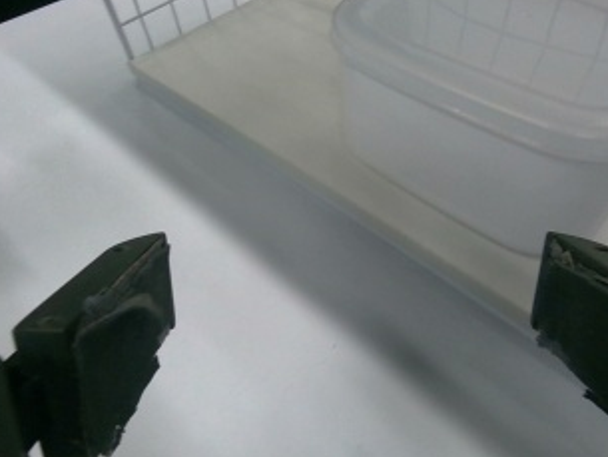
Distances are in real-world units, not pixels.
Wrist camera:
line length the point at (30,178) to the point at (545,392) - 10.5in
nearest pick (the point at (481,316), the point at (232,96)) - the point at (481,316)
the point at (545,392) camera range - 5.8in
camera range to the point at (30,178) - 9.6in
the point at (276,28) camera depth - 11.6in
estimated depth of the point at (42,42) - 13.4in
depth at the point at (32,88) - 11.8in
